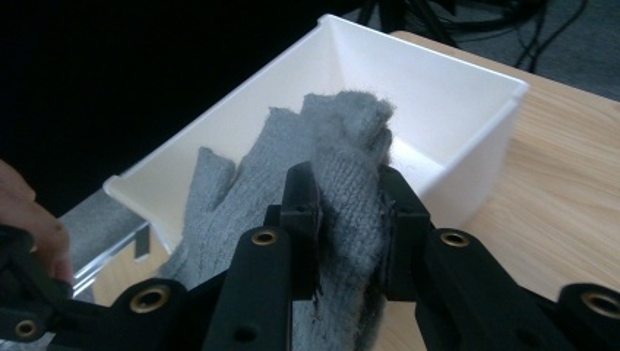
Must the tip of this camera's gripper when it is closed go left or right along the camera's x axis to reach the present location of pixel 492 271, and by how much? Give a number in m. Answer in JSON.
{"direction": "right", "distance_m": 0.026}

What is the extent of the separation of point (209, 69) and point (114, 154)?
1.558ft

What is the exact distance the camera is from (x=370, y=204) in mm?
85

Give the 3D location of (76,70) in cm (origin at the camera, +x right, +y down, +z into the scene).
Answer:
(-71.0, -31.8, 96.2)

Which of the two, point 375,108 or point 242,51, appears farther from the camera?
point 242,51

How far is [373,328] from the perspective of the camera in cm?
9.1

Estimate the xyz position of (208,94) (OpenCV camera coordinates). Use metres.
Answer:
(-0.392, -0.313, 1.230)

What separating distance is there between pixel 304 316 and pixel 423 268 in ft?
0.128

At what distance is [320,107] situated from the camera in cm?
13.8

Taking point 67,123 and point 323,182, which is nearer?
point 323,182

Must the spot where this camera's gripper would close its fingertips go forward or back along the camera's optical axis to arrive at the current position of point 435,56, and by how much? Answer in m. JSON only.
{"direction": "forward", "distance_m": 0.147}

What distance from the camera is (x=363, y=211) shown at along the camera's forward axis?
0.084 metres

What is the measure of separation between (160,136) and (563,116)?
1.229m

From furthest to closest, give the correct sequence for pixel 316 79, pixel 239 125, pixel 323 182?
pixel 316 79 > pixel 239 125 > pixel 323 182

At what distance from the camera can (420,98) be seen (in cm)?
31.2

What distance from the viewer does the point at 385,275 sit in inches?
3.23

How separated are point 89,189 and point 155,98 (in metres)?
0.451

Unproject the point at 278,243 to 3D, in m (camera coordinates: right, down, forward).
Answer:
(-0.007, 0.015, 0.069)

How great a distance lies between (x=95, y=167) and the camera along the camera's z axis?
117.1 cm

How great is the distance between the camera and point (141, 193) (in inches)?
12.20

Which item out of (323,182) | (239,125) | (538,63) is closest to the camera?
(323,182)

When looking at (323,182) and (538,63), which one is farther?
(538,63)

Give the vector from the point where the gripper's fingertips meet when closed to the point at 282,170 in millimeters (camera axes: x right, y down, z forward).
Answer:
(-19, -8, 14)

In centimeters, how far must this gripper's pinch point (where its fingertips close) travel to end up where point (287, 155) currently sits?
2.9

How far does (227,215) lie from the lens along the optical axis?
0.116m

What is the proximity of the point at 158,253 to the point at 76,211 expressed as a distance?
139.1 cm

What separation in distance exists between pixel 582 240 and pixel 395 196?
0.304m
